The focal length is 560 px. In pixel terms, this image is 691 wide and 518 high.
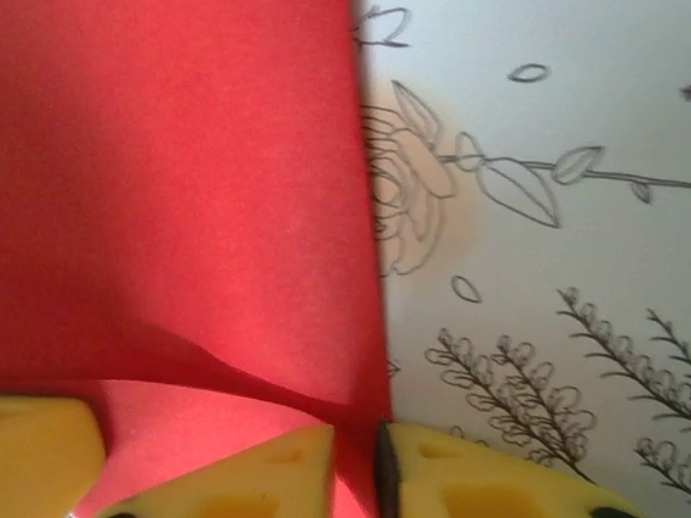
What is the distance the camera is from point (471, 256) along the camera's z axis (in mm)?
77

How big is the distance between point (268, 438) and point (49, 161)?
6.7cm

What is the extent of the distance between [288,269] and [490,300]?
3.2cm

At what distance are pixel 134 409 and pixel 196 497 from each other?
0.176ft

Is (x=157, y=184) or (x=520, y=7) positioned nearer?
(x=520, y=7)

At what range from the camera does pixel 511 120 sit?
6.9 cm

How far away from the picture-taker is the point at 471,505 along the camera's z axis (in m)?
0.073

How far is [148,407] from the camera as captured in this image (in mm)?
115

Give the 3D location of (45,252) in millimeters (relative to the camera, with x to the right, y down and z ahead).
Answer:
(-61, -1, 114)

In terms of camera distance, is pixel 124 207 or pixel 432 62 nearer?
pixel 432 62

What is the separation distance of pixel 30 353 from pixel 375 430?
0.075 m

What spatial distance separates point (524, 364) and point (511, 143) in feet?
0.101

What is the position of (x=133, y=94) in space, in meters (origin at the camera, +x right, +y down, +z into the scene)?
(-0.036, -0.028, 0.093)

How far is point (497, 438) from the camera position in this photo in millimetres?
84

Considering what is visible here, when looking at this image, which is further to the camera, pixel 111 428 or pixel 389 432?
pixel 111 428

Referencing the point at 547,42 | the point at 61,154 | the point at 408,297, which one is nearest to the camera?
the point at 547,42

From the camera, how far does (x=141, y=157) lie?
97mm

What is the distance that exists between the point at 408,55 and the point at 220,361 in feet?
0.205

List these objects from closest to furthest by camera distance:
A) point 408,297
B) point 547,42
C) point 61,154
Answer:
point 547,42
point 408,297
point 61,154

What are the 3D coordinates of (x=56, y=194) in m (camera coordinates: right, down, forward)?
(-0.056, -0.013, 0.109)

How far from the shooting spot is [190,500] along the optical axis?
0.069 m

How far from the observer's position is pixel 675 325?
6.7 centimetres

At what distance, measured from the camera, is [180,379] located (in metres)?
0.109
